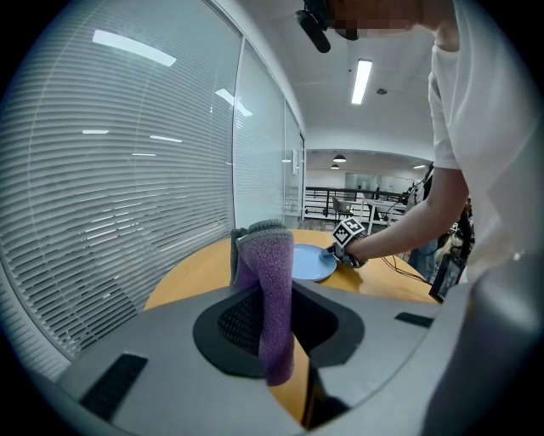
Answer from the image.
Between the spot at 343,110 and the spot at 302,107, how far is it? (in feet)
4.2 feet
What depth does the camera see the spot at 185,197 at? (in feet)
1.7 feet
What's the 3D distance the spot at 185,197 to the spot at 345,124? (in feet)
14.0 feet
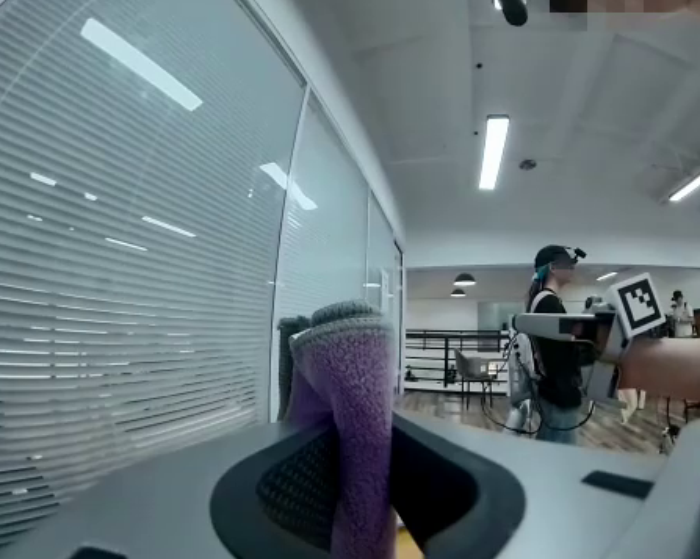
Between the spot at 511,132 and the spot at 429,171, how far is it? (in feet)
4.3 feet
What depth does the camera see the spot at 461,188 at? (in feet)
11.8 feet
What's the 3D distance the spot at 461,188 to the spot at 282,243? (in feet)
12.0 feet
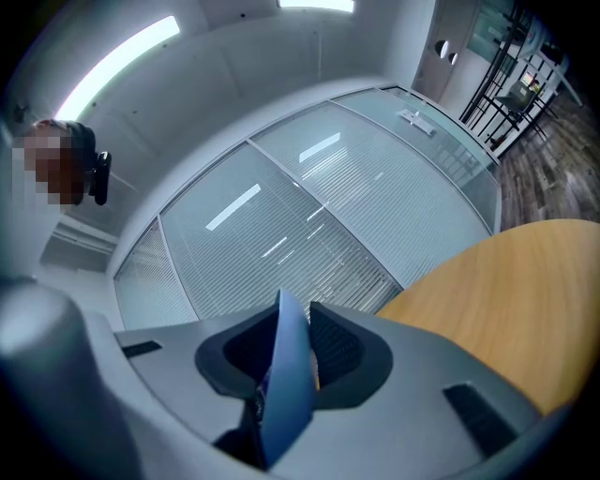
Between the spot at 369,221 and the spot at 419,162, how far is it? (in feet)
2.8 feet
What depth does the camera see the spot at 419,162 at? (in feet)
3.1 feet
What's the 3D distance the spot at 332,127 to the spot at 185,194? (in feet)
4.9 feet
